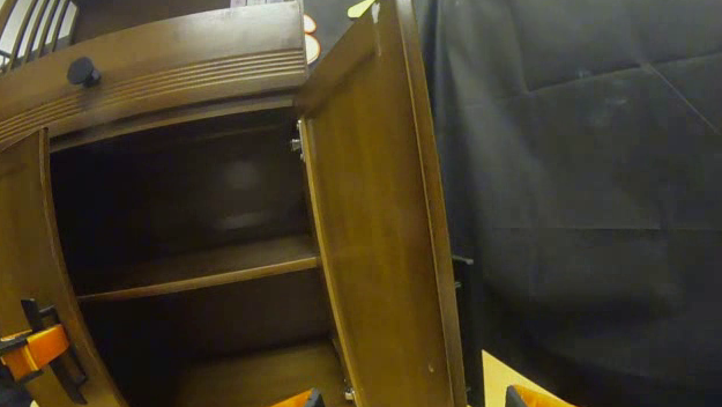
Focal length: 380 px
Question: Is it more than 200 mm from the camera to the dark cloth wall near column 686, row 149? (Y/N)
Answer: Y

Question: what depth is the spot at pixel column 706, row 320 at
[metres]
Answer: 0.400 m

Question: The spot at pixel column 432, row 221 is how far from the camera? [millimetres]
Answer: 174 mm

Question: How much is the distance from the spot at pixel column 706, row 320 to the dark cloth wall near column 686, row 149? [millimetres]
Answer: 358 mm

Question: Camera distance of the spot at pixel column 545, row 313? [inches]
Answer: 30.0 in

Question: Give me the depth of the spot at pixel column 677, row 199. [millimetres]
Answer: 481 mm

